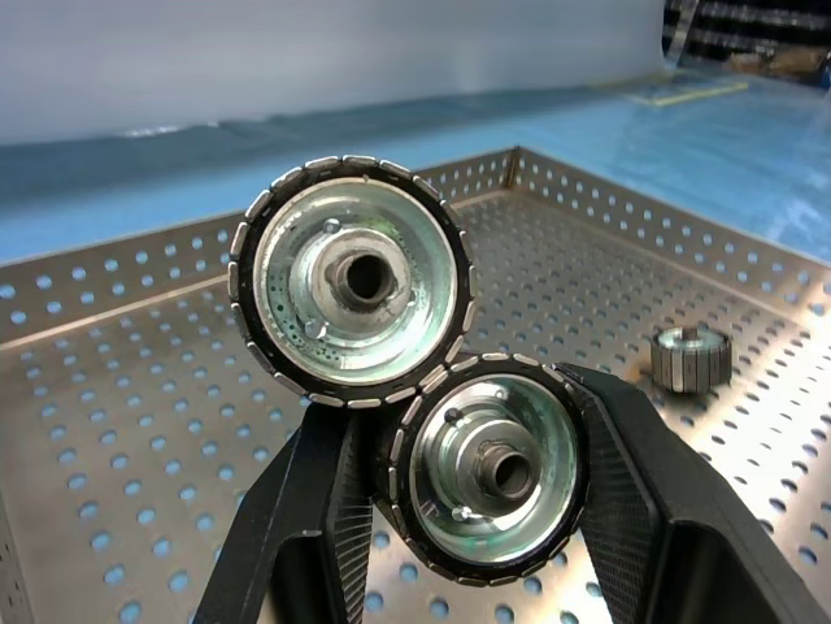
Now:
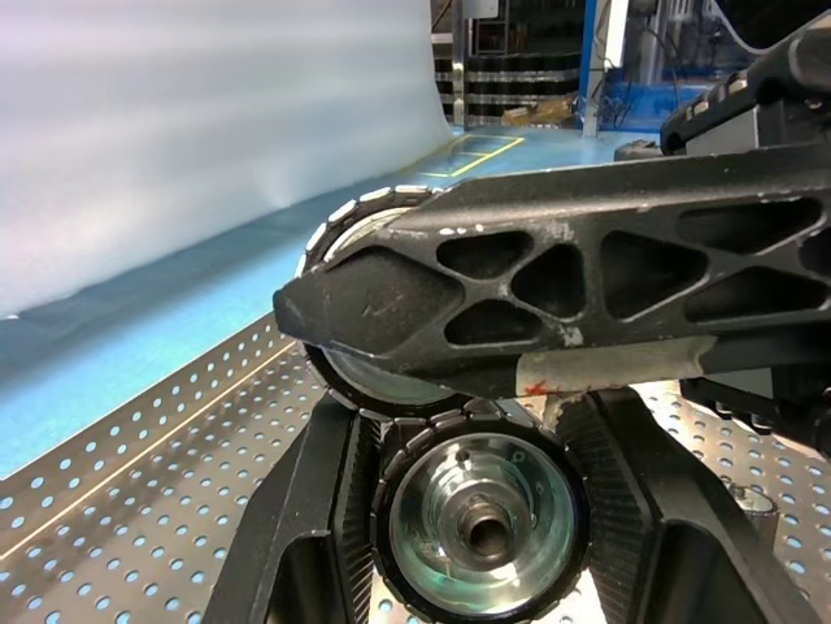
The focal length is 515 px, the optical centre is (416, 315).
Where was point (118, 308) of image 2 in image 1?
[302, 138]
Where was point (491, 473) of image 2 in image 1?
moved
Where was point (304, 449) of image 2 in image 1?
on the gripper
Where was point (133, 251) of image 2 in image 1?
[324, 94]
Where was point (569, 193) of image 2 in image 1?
moved
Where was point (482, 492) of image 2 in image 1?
moved
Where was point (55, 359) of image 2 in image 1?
[243, 163]
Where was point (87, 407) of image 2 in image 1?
hidden
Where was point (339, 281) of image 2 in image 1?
moved
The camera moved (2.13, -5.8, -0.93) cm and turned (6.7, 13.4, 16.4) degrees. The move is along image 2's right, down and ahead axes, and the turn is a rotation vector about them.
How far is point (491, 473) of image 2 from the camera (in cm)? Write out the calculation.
Match in image 1: it moved, so can't triangulate
Estimated depth ≈ 7.3 cm
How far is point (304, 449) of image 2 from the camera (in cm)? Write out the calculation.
Match in image 1: it moves with the camera, so can't triangulate
Estimated depth ≈ 7.2 cm
